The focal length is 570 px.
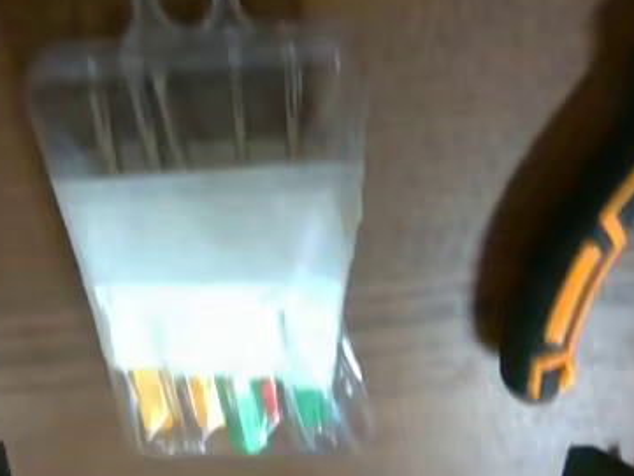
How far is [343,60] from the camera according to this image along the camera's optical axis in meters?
0.143

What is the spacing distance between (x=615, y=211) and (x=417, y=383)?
77 mm

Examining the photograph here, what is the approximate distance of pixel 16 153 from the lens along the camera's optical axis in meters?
0.145

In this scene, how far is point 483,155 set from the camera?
0.155m

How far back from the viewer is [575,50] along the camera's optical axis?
0.147 meters

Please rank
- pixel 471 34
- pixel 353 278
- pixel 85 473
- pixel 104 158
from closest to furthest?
1. pixel 104 158
2. pixel 471 34
3. pixel 353 278
4. pixel 85 473

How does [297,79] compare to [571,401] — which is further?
[571,401]

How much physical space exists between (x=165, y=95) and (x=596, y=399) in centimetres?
16.3

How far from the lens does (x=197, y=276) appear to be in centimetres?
12.2

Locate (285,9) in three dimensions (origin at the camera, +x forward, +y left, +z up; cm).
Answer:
(13.8, 0.8, 5.5)

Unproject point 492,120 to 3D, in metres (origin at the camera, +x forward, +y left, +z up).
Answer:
(0.152, -0.045, 0.030)

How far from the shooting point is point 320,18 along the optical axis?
0.139 metres

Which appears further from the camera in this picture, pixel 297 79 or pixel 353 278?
pixel 353 278

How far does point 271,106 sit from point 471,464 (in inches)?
5.55

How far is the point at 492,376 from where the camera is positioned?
182 millimetres

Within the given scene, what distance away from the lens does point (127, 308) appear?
0.127m

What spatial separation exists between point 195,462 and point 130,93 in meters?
0.129

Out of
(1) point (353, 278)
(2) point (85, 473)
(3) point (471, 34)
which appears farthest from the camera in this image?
(2) point (85, 473)

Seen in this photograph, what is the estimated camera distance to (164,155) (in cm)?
11.5

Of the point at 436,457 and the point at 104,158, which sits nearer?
the point at 104,158

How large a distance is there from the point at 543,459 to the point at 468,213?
97 millimetres

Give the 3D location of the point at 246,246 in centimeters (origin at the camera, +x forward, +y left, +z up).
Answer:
(11.9, 1.5, -0.2)

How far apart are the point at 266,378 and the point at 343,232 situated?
4.2 centimetres
